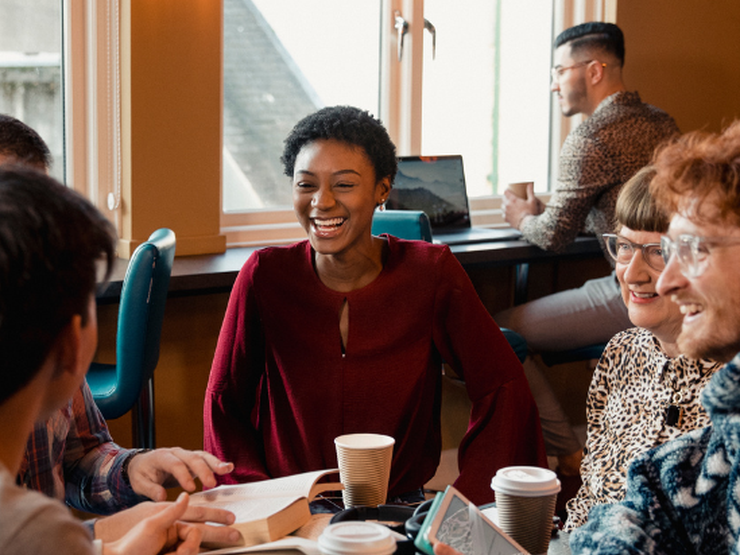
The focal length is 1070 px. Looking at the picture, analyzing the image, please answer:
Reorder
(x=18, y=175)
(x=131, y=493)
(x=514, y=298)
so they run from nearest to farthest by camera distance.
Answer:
(x=18, y=175) < (x=131, y=493) < (x=514, y=298)

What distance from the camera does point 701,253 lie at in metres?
1.16

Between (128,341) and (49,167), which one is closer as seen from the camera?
(49,167)

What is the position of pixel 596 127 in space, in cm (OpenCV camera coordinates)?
(75, -50, 360)

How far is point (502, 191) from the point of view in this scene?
438 centimetres

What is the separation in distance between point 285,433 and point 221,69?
5.31 ft

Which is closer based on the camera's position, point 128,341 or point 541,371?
point 128,341

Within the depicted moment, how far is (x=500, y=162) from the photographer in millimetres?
4382

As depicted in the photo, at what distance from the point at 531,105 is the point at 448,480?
1.64 meters

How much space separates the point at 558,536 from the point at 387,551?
427 millimetres

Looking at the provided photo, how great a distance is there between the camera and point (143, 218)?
3.24 metres

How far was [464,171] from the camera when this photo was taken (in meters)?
3.95

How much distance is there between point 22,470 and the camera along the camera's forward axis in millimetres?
1456

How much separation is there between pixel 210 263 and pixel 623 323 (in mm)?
1337

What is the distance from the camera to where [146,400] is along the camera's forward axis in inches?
112

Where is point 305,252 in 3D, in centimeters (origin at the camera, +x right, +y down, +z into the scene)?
(-14, -5, 223)

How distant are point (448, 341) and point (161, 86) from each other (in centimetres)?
151

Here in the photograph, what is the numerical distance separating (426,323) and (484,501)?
385mm

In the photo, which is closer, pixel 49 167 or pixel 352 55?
pixel 49 167

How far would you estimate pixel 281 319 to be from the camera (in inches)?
84.5

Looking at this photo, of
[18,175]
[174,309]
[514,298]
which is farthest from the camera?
[514,298]

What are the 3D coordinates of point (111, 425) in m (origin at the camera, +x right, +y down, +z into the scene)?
(-0.79, 0.45, 3.23)

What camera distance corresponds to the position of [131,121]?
317 cm
